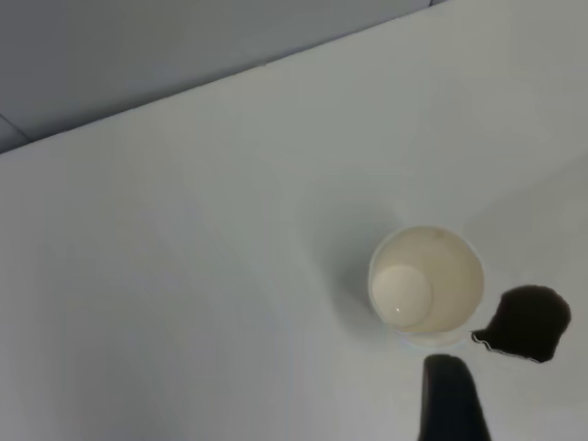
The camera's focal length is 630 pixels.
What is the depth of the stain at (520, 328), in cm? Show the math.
Real span: about 7.2 cm
Edges: (508, 354), (540, 287)
Span in pixels = sqrt((540 - 508)^2 + (354 - 287)^2) = 74 px
Depth = focal length * real span / span in pixels = 630 * 7.2 / 74 = 61.3 cm
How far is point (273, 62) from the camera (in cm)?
63.4
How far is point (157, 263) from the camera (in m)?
0.584
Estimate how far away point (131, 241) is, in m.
0.586
